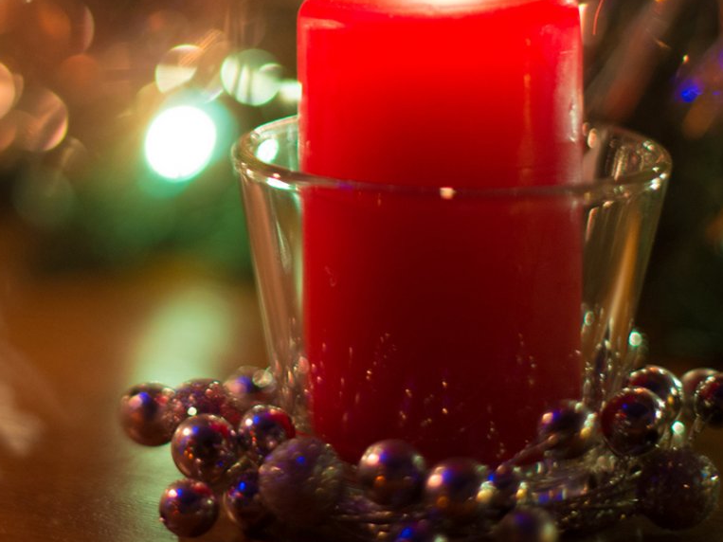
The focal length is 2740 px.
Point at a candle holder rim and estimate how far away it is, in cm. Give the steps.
Pixel: (579, 189)
Edge pixels: (237, 167), (670, 173)
Size in the image = √((670 − 237)² + (173 − 167)²) = 433 px
Real size ≈ 7.1 cm
Depth = focal length × real size / size in the image = 2740 × 7.1 / 433 = 44.9 cm
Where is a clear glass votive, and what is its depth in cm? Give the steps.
Pixel: (446, 292)
Edge pixels: (261, 306), (642, 278)
Size in the image = √((642 − 261)² + (306 − 278)²) = 382 px
Real size ≈ 6.2 cm
Depth = focal length × real size / size in the image = 2740 × 6.2 / 382 = 44.5 cm
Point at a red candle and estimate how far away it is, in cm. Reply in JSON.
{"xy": [462, 126], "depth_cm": 43.8}
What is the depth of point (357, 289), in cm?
44.8
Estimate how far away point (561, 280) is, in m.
0.445
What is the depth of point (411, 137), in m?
0.441
